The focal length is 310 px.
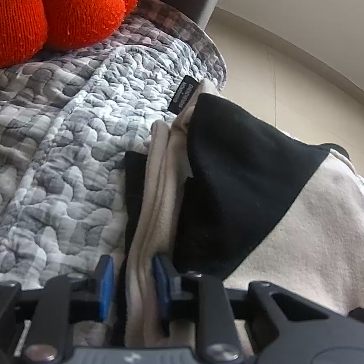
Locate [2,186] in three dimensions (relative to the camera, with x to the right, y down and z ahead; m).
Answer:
(-0.123, 0.003, 0.188)

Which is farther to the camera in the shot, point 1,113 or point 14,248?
point 1,113

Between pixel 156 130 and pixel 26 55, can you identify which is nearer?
pixel 156 130

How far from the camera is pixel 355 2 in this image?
1.480 m

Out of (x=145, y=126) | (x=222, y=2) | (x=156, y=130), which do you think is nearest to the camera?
(x=156, y=130)

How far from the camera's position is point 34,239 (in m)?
0.165

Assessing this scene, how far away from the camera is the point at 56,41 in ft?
0.907

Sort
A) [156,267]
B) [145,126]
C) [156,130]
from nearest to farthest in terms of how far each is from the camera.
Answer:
[156,267] < [156,130] < [145,126]

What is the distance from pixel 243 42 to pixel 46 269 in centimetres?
183.3

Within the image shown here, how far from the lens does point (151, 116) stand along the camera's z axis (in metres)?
0.262

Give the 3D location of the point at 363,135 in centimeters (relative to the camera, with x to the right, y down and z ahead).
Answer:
(104.7, -25.9, 153.9)

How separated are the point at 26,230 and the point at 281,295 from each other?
14.5cm

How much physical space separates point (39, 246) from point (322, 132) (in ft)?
4.633

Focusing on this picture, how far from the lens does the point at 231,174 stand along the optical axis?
0.608 ft

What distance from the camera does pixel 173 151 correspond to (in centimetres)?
18.2

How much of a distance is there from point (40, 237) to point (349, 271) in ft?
0.649

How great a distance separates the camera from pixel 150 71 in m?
0.340

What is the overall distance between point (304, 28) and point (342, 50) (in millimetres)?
296

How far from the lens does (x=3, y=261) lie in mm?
150

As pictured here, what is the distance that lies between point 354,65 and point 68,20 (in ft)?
6.800

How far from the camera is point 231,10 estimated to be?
5.756 ft

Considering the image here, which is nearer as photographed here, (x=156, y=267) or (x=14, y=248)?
(x=156, y=267)

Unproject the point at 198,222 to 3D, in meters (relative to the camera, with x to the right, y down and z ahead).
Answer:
(0.009, 0.021, 0.160)
